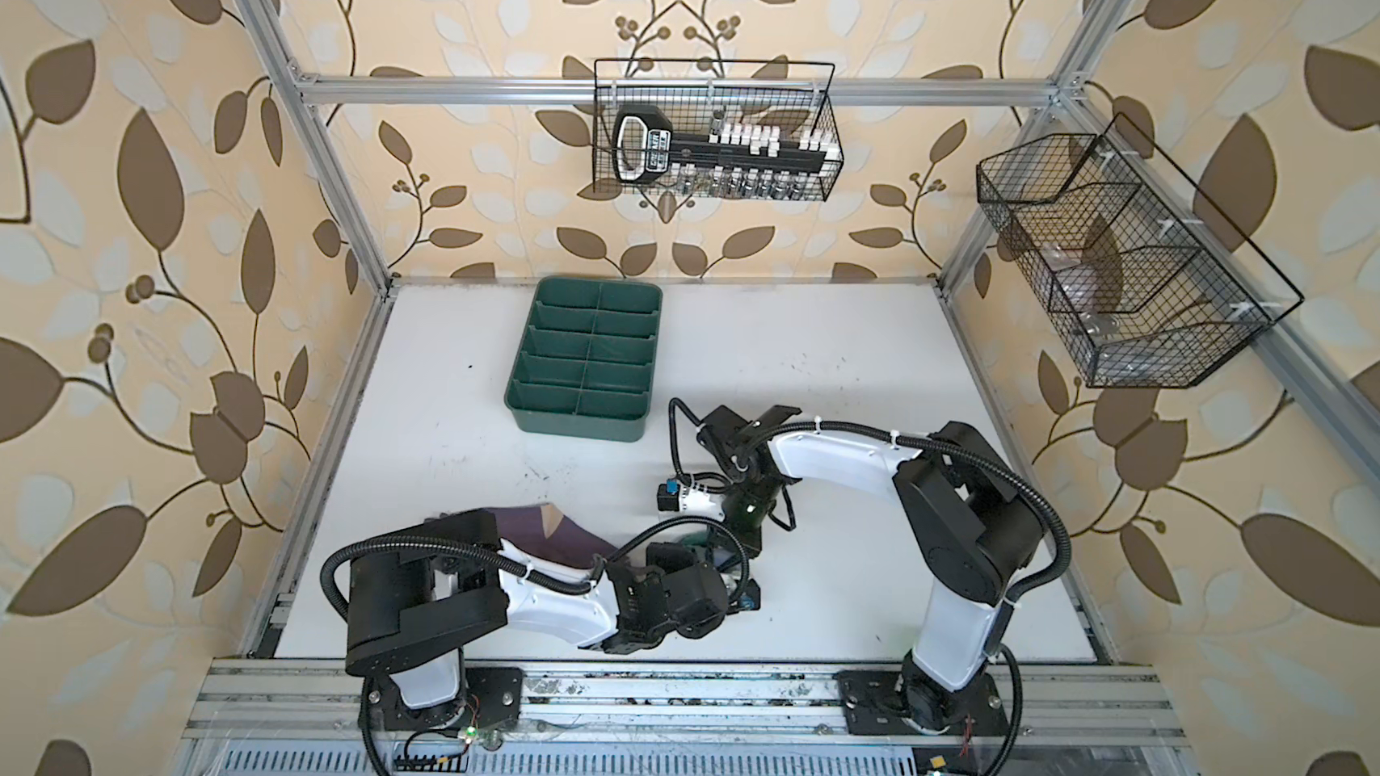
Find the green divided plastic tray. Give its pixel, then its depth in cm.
(580, 371), 100.6 cm
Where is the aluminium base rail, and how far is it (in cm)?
(251, 723), 73.6 cm
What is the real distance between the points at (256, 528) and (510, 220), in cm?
65.7
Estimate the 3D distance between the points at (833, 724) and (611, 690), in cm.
27.9
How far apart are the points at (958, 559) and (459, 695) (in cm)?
51.3
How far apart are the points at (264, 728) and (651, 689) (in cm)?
48.0
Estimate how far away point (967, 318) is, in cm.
122.0
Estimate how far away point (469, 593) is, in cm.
48.4
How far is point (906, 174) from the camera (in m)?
1.074
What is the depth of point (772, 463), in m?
0.678
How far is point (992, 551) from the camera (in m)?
0.483
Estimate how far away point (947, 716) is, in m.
0.657
